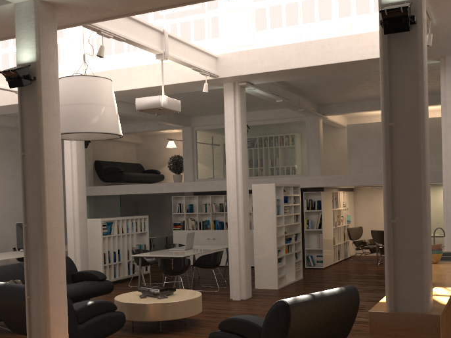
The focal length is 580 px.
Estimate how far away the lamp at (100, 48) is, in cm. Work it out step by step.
Endpoints: (103, 35), (97, 57)
Actual span ≈ 34.7 cm
Apparent span = √((103 − 97)² + (57 − 35)²) = 23 px
Depth = focal length × actual span / apparent span = 580 × 34.7 / 23 = 875.0 cm
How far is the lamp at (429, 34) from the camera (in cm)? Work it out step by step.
Endpoints: (430, 21), (428, 46)
Actual span ≈ 37.8 cm
Apparent span = √((430 − 428)² + (46 − 21)²) = 25 px
Depth = focal length × actual span / apparent span = 580 × 37.8 / 25 = 877.0 cm
